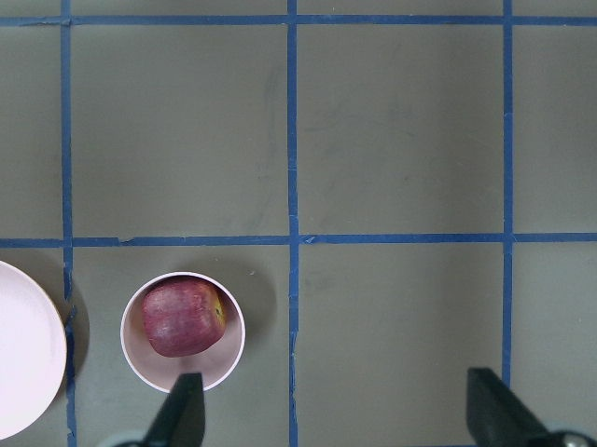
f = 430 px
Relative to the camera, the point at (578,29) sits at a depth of 18.2 inches.
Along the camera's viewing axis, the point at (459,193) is 18.3 inches out.
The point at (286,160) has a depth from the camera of 18.1 inches.
